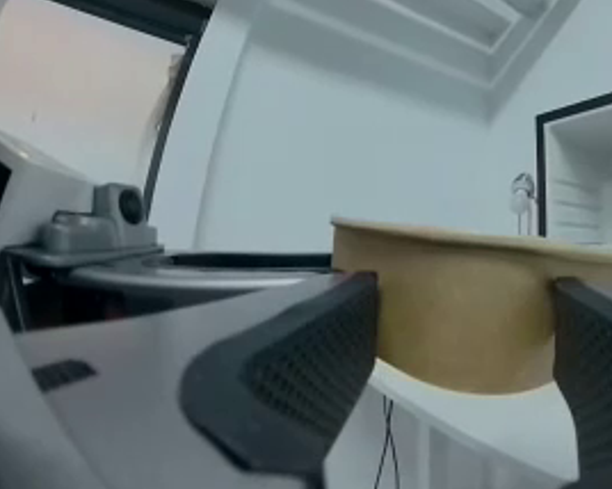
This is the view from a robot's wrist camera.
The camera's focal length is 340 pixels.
Any container in view?
Answer: yes
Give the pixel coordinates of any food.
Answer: food not visible
